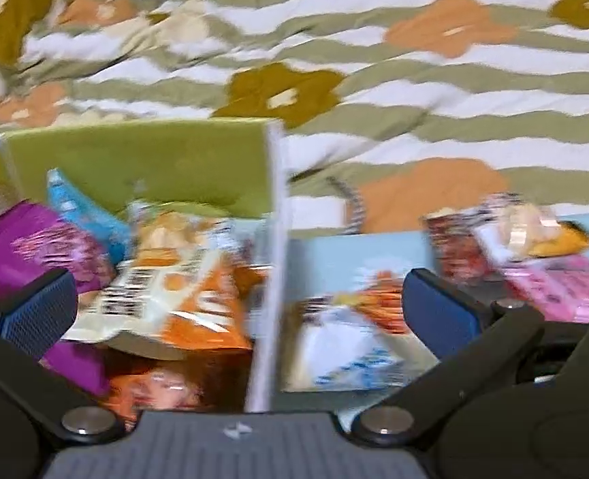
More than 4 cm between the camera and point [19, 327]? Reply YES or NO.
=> YES.
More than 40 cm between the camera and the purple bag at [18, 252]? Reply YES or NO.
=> NO.
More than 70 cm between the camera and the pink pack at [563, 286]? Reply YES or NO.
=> NO.
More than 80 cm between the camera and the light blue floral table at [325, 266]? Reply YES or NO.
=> NO.
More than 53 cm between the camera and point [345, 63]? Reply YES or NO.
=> YES.
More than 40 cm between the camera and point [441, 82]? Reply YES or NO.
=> YES.
